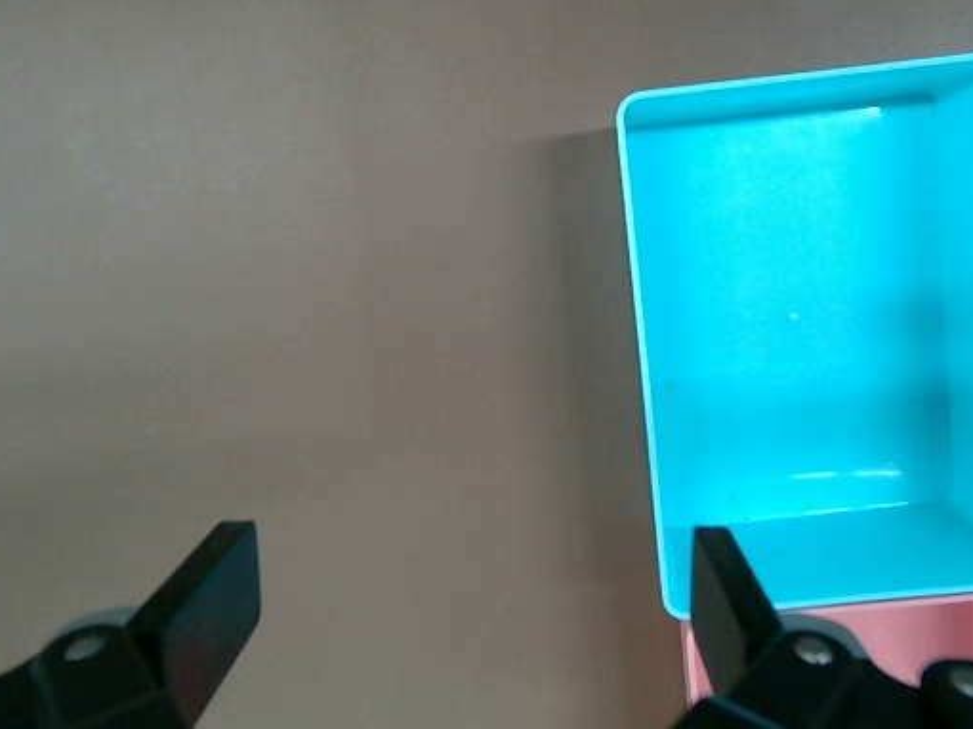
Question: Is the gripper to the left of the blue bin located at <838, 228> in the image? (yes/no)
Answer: Yes.

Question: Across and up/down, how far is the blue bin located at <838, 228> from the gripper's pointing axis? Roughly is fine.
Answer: It's 0.23 m right and 0.05 m up.

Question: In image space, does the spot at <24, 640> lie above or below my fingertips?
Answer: In the frame, the spot at <24, 640> is below the fingertips.

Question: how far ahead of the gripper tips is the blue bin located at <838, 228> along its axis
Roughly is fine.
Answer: About 0.36 m, forward only.

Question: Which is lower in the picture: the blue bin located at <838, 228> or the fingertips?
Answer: In the picture, the fingertips appear lower than the blue bin located at <838, 228>.

